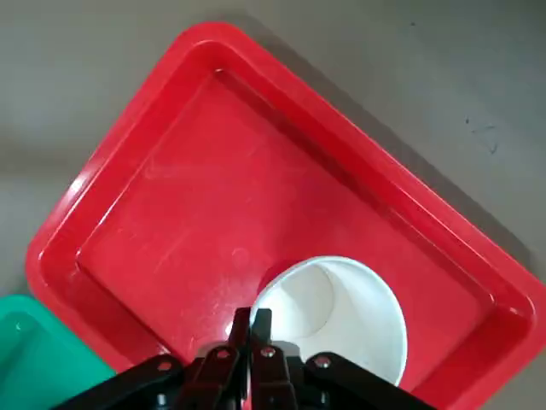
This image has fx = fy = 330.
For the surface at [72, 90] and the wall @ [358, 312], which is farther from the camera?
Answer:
surface at [72, 90]
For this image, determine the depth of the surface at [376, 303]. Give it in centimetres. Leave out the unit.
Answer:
16.3
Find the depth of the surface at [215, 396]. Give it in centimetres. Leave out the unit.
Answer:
8.1
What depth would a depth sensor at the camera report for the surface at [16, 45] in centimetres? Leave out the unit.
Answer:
28.0
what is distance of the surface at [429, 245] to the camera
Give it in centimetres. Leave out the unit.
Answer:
25.1
